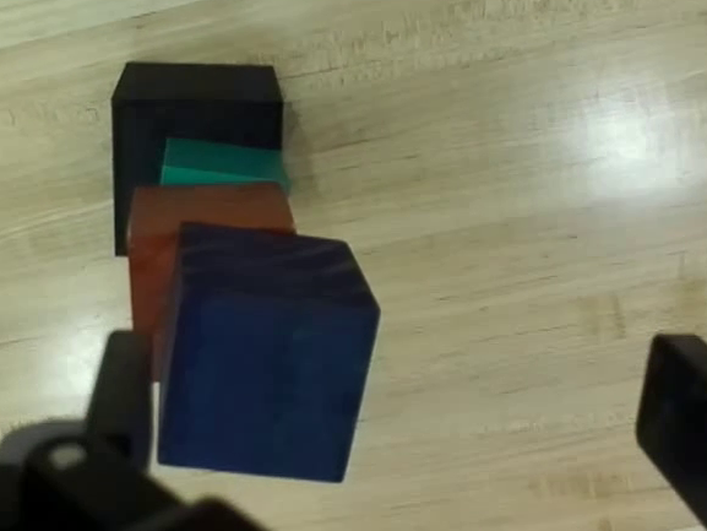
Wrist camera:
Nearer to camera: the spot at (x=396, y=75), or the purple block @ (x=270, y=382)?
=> the purple block @ (x=270, y=382)
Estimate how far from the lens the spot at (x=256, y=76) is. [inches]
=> 14.8 inches
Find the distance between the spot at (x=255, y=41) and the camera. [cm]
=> 39.5 centimetres
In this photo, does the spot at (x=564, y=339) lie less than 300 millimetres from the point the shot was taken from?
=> nope
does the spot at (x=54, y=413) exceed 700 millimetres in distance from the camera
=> nope
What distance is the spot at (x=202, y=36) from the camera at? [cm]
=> 39.1 centimetres
